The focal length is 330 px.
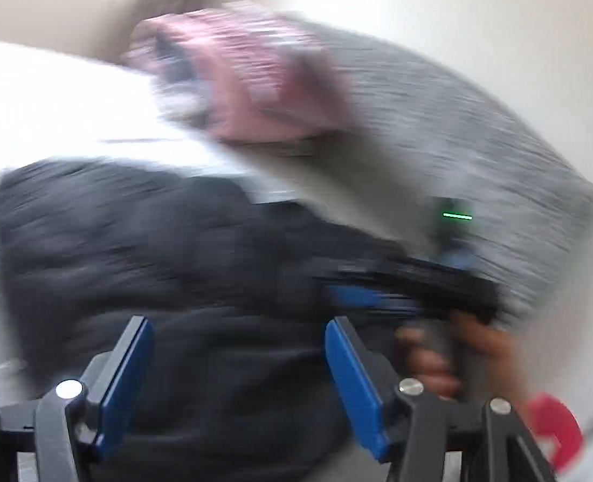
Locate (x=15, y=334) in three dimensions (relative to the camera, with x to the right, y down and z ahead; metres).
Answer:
(-0.236, 0.082, 0.200)

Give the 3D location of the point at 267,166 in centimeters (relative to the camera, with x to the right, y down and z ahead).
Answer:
(-9.4, -24.5, 107.9)

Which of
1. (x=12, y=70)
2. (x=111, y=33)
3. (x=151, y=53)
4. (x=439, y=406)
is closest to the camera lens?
(x=439, y=406)

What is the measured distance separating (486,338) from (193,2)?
2618 millimetres

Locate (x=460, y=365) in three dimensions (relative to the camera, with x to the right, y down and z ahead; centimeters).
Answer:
(15.1, 10.8, 25.7)

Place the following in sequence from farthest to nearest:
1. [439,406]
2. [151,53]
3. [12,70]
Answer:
[151,53] > [12,70] > [439,406]

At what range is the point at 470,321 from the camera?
10.03 inches

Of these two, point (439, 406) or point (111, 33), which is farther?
point (111, 33)

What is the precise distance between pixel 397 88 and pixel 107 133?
1065 mm

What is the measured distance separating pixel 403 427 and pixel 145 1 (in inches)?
98.08

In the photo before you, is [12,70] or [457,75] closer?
[12,70]

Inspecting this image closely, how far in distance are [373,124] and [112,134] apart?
0.945m

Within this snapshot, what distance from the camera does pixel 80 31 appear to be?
60.80 inches

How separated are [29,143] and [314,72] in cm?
83.8

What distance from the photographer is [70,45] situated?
1.553 m

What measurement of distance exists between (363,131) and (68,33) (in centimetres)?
198.4

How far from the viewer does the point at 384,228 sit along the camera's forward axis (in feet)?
3.937

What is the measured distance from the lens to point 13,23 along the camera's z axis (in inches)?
45.02

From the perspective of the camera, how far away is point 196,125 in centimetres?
100.5

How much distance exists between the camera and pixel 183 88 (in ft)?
3.358

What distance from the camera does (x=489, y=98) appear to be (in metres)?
1.051

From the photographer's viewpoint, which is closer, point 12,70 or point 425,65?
point 12,70

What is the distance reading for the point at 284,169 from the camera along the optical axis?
1.166 m
